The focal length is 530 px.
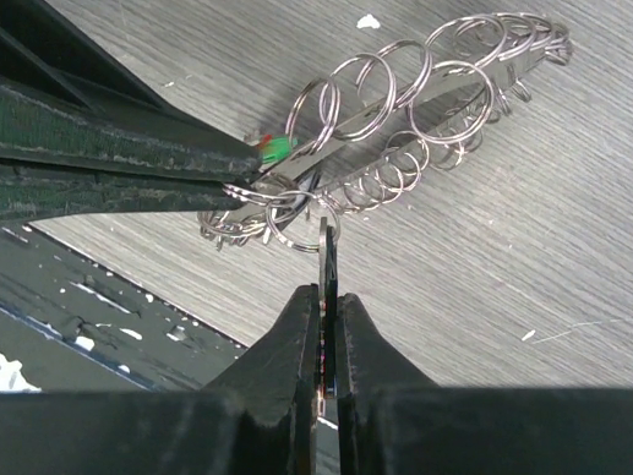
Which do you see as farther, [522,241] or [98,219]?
[98,219]

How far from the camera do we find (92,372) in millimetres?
340

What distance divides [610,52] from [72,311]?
0.326 meters

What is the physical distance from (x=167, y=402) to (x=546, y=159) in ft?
0.842

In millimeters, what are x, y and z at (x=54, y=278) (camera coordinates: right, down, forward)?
(-158, 25, 325)

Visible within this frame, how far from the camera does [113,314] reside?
0.326m

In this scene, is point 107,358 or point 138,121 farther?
point 107,358

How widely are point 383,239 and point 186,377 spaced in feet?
0.506

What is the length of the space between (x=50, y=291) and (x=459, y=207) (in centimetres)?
24.8

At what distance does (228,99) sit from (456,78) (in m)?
0.113

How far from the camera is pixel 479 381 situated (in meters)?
0.301

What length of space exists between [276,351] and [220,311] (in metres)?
0.224

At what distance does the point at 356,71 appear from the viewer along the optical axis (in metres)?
0.255

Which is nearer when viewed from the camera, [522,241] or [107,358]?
[522,241]

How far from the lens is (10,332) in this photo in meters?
0.340

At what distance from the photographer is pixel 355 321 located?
11.4cm

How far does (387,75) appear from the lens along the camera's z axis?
0.253 meters

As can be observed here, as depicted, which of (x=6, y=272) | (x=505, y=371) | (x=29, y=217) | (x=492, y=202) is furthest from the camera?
(x=6, y=272)

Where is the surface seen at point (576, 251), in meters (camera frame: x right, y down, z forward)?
(0.134, 0.007, 0.267)

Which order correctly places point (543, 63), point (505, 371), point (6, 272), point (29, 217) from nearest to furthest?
point (29, 217)
point (543, 63)
point (505, 371)
point (6, 272)

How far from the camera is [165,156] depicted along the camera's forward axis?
117mm

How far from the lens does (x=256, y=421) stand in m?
0.041

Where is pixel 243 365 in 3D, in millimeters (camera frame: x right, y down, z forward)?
(-13, 22, 92)
